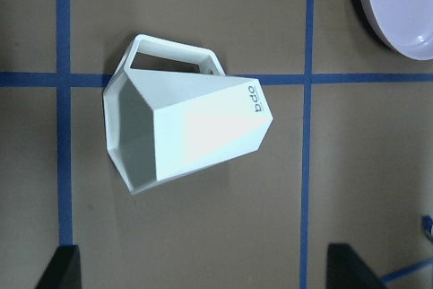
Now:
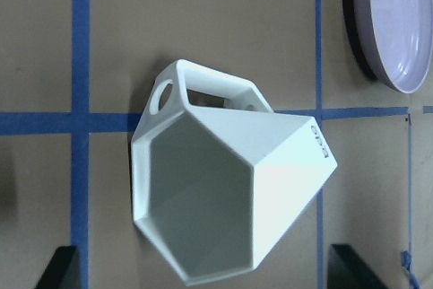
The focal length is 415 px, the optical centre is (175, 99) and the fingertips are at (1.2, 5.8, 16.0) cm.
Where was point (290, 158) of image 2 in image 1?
[206, 108]
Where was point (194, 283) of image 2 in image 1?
[134, 192]
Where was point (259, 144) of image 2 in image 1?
[173, 97]
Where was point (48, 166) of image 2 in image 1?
[40, 109]
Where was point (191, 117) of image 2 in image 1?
[127, 76]
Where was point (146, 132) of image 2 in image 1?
[109, 87]
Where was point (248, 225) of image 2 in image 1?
[154, 152]
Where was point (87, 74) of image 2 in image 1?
[68, 45]
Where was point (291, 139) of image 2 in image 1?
[213, 95]
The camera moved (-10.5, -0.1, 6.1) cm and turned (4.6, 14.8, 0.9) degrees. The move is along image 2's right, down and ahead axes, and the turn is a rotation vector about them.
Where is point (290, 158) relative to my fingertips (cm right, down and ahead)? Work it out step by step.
Same point in image 1: (206, 108)
Lens distortion: small
With the camera's turn undone = (206, 108) rotated by (-4.6, -14.8, -0.9) degrees = (98, 142)
Parallax in x = 98 - 290 = -192 px
Pixels from centre = 98 - 175 = -77 px
Depth = (focal length * move right - pixels from centre * move ahead) / parallax = (415 * (-10.5) - (-77) * 6.1) / (-192) = (-4357.5 - (-469.7)) / (-192) = -3887.8 / (-192) = 20.2 cm
Right of the camera = (x - centre x) * depth / focal length = (290 - 175) * 20.2 / 415 = 5.6 cm
Down from the camera = (y - centre y) * depth / focal length = (158 - 99) * 20.2 / 415 = 2.9 cm
From the fingertips = (right, down, depth) - fingertips = (5.6, 2.9, 20.2) - (1.2, 5.8, 16.0) = (4.4, -2.9, 4.2) cm
Is that point where the fingertips would close? no
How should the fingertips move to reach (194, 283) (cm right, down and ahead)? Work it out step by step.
Same point in image 1: (134, 192)
Lens distortion: small
With the camera's turn undone = (134, 192) rotated by (-4.6, -14.8, -0.9) degrees = (20, 237)
Parallax in x = 20 - 194 = -174 px
Pixels from centre = 20 - 175 = -155 px
Depth = (focal length * move right - pixels from centre * move ahead) / parallax = (415 * (-10.5) - (-155) * 6.1) / (-174) = (-4357.5 - (-945.5)) / (-174) = -3412 / (-174) = 19.6 cm
Right of the camera = (x - centre x) * depth / focal length = (194 - 175) * 19.6 / 415 = 0.9 cm
Down from the camera = (y - centre y) * depth / focal length = (283 - 99) * 19.6 / 415 = 8.7 cm
From the fingertips = (right, down, depth) - fingertips = (0.9, 8.7, 19.6) - (1.2, 5.8, 16.0) = (-0.3, 2.9, 3.6) cm
Is that point where the fingertips would close? no
